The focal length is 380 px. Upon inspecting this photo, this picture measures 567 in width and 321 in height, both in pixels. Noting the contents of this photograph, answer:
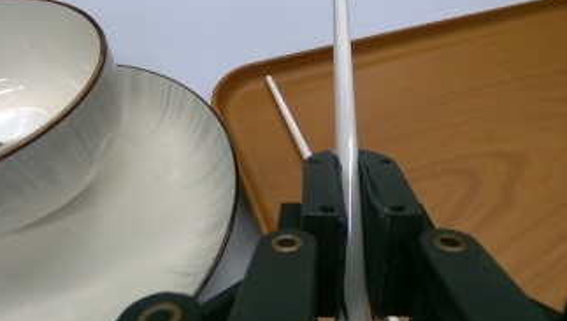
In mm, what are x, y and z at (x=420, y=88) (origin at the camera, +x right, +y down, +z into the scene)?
(91, -48, 248)

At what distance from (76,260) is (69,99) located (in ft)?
0.267

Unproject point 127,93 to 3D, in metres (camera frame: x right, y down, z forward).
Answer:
(-0.087, -0.038, 0.219)

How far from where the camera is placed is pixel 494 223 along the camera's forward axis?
183 mm

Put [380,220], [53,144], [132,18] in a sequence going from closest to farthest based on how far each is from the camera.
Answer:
[380,220]
[53,144]
[132,18]

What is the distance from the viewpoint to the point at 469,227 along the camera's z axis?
18.2cm

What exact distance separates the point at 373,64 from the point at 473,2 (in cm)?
14.0

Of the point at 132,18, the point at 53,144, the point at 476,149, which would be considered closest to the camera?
the point at 53,144

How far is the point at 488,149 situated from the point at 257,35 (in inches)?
7.15

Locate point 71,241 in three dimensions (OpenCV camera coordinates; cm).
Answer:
(-9.6, 3.7, 17.8)

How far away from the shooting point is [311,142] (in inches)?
8.59

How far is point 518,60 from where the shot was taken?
27.0 cm

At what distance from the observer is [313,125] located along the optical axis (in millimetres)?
227

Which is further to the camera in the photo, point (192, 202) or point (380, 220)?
point (192, 202)

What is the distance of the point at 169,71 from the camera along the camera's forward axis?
263 mm

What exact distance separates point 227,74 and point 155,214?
0.100 meters

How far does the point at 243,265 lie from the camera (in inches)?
6.88

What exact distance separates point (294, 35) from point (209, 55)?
6.6 centimetres

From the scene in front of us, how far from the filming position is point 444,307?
0.058m

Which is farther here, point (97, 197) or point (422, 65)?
point (422, 65)

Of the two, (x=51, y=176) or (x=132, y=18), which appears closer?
(x=51, y=176)

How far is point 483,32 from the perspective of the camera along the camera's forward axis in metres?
0.294

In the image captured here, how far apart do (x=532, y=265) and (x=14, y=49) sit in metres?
0.266
